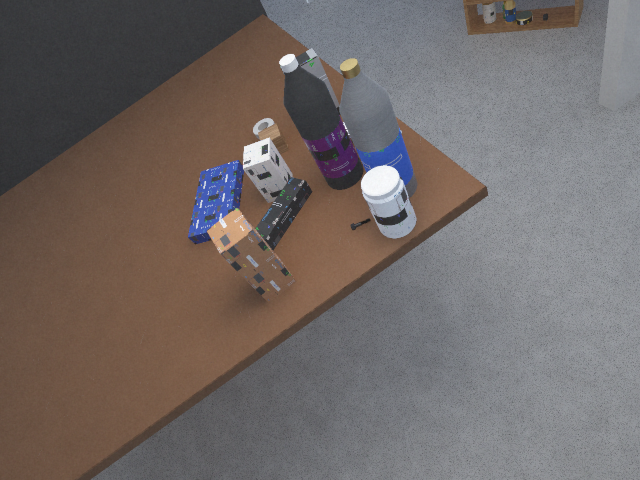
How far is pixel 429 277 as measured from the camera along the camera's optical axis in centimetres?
191.3

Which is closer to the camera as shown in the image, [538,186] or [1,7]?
[1,7]

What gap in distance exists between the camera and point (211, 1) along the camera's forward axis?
1.569 meters

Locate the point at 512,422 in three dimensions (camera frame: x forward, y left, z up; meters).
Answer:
(1.510, -0.621, -0.588)

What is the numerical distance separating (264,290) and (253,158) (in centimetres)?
29.7

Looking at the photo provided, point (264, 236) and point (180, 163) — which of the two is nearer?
point (264, 236)

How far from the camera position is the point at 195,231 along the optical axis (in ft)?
3.595

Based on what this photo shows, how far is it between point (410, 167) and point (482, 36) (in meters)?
2.122

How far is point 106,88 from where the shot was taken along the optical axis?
1.587 m

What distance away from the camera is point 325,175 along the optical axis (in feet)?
3.337

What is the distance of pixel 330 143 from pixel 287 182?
0.169 metres

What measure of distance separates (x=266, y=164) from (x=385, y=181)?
0.303 meters

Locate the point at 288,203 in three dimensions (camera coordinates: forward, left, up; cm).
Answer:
(101.8, 6.8, 7.9)

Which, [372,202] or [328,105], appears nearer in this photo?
[372,202]

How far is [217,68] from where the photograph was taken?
5.153ft

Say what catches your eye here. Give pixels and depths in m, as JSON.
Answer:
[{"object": "bottle", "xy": [373, 124], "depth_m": 0.793}]

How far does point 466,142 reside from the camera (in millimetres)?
2243

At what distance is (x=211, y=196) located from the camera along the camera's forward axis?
3.762ft
